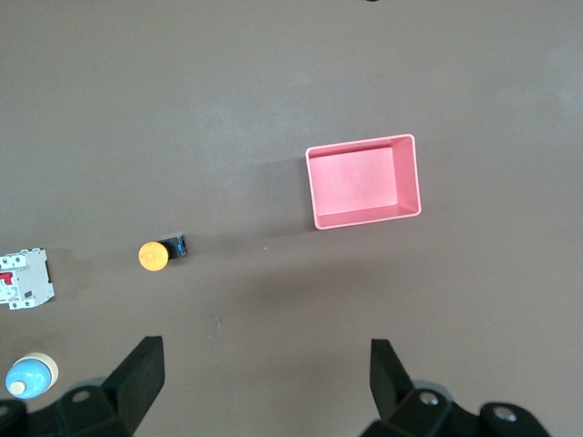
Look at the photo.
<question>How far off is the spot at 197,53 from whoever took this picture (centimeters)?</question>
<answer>50.1 centimeters</answer>
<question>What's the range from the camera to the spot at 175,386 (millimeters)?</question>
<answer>564 millimeters</answer>
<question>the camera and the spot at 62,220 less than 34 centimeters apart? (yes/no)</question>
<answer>no</answer>
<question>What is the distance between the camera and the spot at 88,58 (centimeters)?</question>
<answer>49.6 centimeters</answer>
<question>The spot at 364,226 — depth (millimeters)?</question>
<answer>543 millimeters</answer>
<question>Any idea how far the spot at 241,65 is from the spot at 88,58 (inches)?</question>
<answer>8.5 inches</answer>
